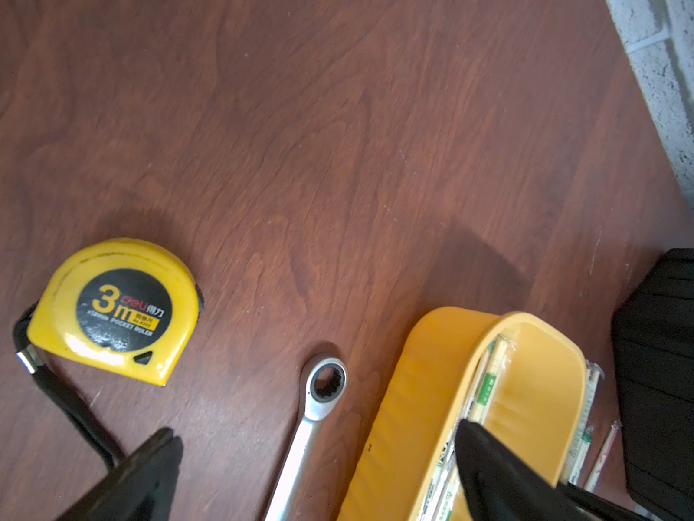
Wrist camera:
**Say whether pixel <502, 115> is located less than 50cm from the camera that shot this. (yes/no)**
yes

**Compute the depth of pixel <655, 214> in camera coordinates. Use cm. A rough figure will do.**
That's 45cm.

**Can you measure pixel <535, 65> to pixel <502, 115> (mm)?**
Around 60mm.

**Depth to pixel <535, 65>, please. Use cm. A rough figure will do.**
About 28cm.

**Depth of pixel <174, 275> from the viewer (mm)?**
Looks like 124mm.

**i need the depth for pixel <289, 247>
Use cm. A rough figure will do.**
The depth is 18cm.

